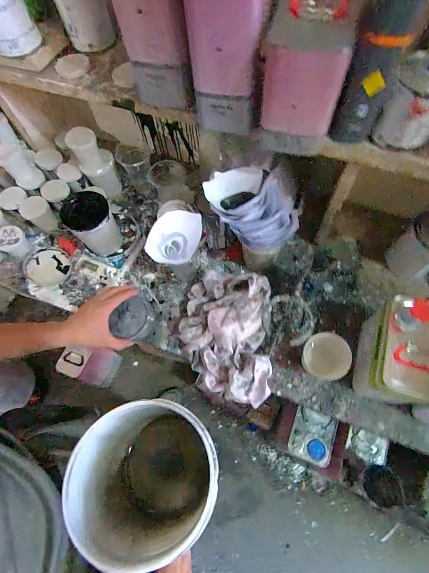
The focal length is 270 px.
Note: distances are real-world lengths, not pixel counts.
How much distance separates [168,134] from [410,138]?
60.0 cm

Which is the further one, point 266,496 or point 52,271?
point 266,496

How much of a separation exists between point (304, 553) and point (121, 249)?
4.175 feet

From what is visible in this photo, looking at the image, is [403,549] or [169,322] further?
[403,549]

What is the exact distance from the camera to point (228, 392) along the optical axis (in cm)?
56.2

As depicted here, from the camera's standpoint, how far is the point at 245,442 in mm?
1105

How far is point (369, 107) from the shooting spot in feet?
1.480

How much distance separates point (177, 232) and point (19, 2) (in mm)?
461

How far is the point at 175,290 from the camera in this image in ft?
2.330

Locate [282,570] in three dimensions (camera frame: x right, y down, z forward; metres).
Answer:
(0.262, 1.095, 0.899)

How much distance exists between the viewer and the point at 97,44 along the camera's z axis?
632 millimetres

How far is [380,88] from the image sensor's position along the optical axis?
1.403 feet

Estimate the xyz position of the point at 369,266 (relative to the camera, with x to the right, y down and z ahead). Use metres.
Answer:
(0.398, -0.038, 0.689)

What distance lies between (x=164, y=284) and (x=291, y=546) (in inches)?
44.16

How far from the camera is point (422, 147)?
47.4cm

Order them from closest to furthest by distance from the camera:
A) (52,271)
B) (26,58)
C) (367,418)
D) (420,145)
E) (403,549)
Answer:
(420,145), (367,418), (26,58), (52,271), (403,549)

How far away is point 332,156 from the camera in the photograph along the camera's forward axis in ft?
1.717

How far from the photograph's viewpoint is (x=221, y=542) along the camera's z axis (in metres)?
0.977

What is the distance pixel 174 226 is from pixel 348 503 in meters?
1.203

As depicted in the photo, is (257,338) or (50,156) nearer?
(257,338)

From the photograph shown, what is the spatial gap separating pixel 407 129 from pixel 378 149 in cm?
4.7

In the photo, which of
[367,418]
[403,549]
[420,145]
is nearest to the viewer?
[420,145]

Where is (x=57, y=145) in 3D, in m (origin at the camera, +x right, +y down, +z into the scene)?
(-0.418, -0.363, 0.804)
